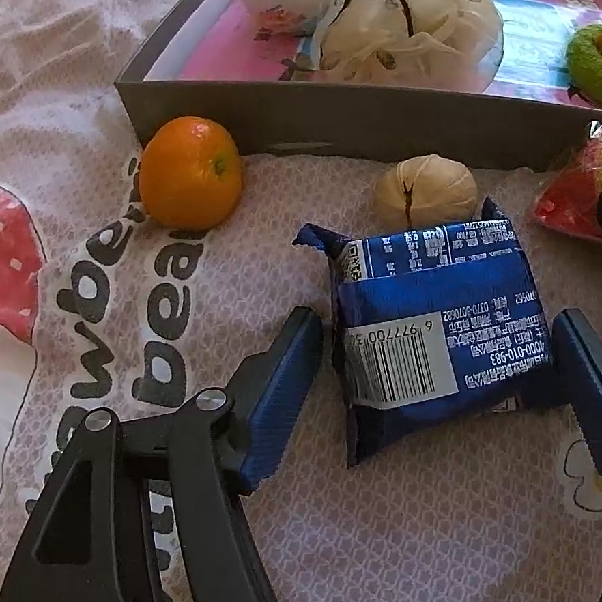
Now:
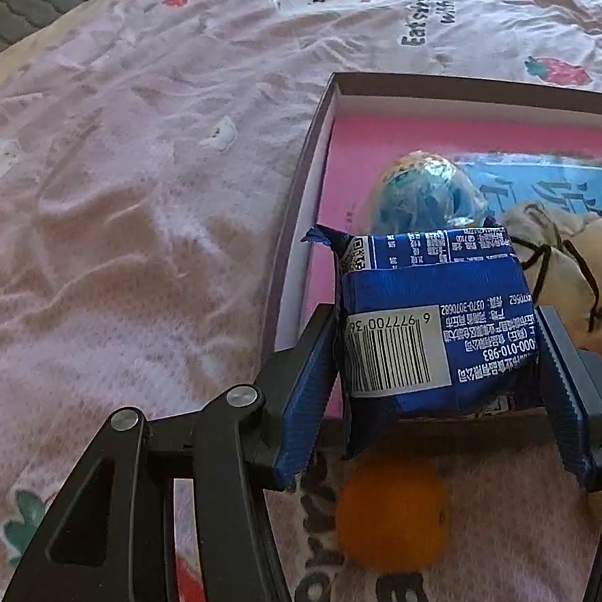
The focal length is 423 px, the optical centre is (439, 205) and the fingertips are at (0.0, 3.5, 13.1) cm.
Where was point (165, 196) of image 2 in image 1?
[114, 5]
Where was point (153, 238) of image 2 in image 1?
[98, 29]
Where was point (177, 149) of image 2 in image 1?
out of view
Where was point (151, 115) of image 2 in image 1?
out of view
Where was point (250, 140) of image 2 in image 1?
out of view
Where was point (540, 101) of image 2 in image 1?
out of view
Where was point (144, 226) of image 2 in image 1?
[93, 24]
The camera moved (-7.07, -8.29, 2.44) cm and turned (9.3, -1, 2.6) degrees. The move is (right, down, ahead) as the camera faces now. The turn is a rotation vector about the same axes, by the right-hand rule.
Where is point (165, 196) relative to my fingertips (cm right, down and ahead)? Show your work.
Same point in image 1: (114, 5)
Lens distortion: too large to triangulate
Estimated depth ~ 19.3 cm
Right of the camera ~ -14.8 cm
Down from the camera ~ -0.5 cm
From the fingertips = (right, down, depth) - fingertips = (-14.8, -0.5, 19.3) - (0.0, 3.5, 13.1) = (-14.8, -4.0, 6.2) cm
Between the fingers? no
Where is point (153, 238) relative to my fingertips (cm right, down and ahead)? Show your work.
Same point in image 1: (98, 29)
Lens distortion: too large to triangulate
Estimated depth ~ 17.4 cm
Right of the camera ~ -14.2 cm
Down from the camera ~ 1.6 cm
From the fingertips = (right, down, depth) - fingertips = (-14.2, 1.6, 17.4) - (0.0, 3.5, 13.1) = (-14.2, -1.9, 4.3) cm
Between the fingers? no
